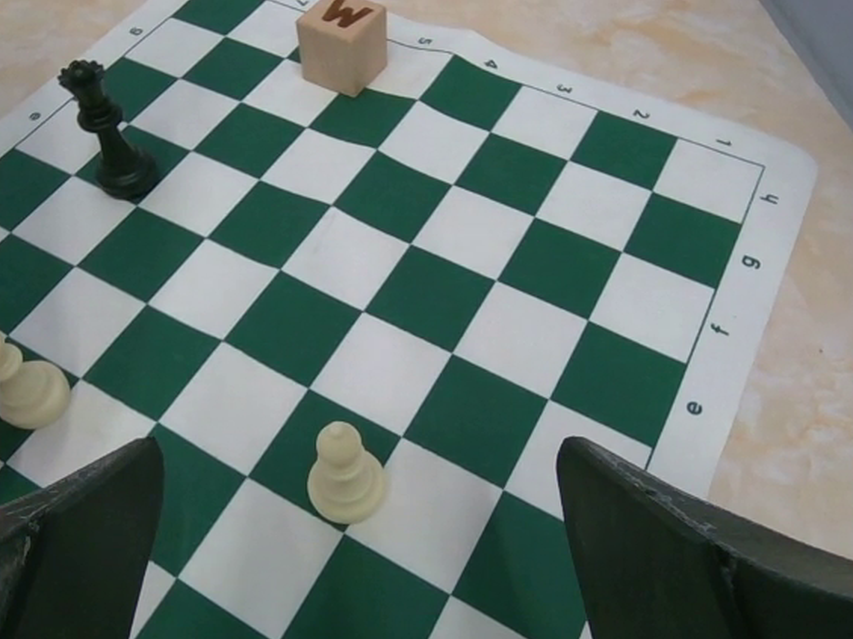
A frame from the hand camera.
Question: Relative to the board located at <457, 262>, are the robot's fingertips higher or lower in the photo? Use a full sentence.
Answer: The robot's fingertips are lower in the photo.

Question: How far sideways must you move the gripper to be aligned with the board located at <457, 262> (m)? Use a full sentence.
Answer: Relative to the jaws, the side-to-side position of the board located at <457, 262> is 0.034 m right.

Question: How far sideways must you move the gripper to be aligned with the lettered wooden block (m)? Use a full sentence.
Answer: Relative to the jaws, the side-to-side position of the lettered wooden block is 0.013 m left.

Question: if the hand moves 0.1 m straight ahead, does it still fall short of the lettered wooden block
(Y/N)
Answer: Y.

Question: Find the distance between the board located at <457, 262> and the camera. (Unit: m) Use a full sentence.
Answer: The range from the camera to the board located at <457, 262> is 0.254 m.

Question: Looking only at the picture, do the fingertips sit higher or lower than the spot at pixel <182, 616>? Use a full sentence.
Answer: In the picture, the fingertips appear higher than the spot at pixel <182, 616>.

